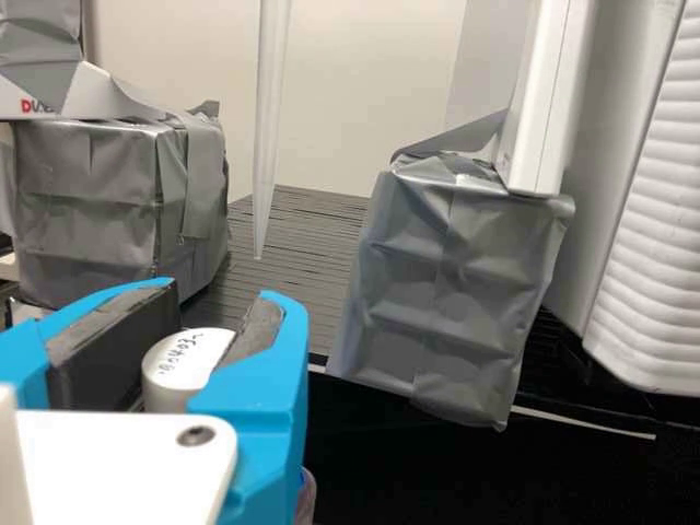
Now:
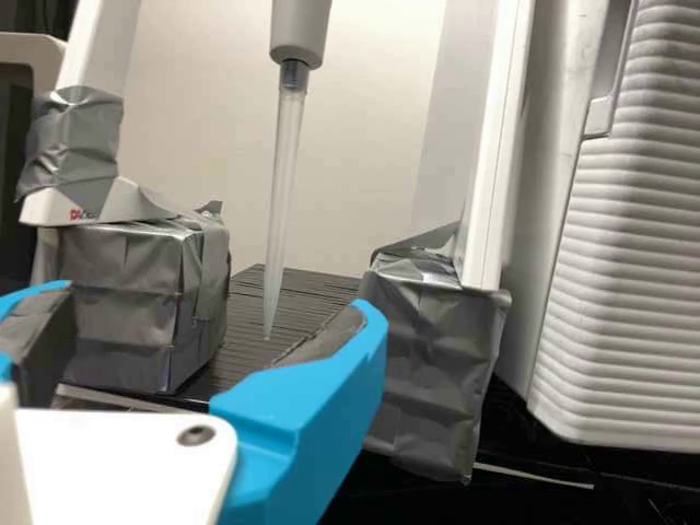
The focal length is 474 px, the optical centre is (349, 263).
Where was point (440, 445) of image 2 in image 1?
[469, 387]
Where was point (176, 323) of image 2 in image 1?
[158, 239]
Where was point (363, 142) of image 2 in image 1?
[391, 41]
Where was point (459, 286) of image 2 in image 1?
[505, 190]
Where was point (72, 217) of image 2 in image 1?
[24, 109]
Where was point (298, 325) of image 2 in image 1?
[311, 247]
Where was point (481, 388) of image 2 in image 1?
[526, 321]
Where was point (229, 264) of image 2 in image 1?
[226, 174]
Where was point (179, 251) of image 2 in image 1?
[153, 150]
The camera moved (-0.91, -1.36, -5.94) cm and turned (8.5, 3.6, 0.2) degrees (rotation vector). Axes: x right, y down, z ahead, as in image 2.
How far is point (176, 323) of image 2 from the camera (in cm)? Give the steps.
In image 1: (158, 239)
Lens distortion: small
Corrected for the turn = (158, 239) rotated by (-8.5, -3.6, -0.2) degrees = (122, 311)
Parallax in x = 122 − 176 = -54 px
Pixels from centre = 122 − 349 = -227 px
Depth = (focal length × move right − pixels from centre × move ahead) / parallax = (474 × (-0.91) − (-227) × (-5.94)) / (-54) = (-431.34 − 1348.38) / (-54) = -1779.72 / (-54) = 33.0 cm
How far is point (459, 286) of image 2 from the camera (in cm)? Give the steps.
In image 1: (505, 190)
Lens distortion: small
Corrected for the turn = (505, 190) rotated by (-8.5, -3.6, -0.2) degrees = (471, 261)
Parallax in y = 261 − 286 = -25 px
Pixels from centre = 261 − 263 = -2 px
Depth = (focal length × move down − pixels from centre × move ahead) / parallax = (474 × (-1.36) − (-2) × (-5.94)) / (-25) = (-644.64 − 11.88) / (-25) = -656.52 / (-25) = 26.3 cm
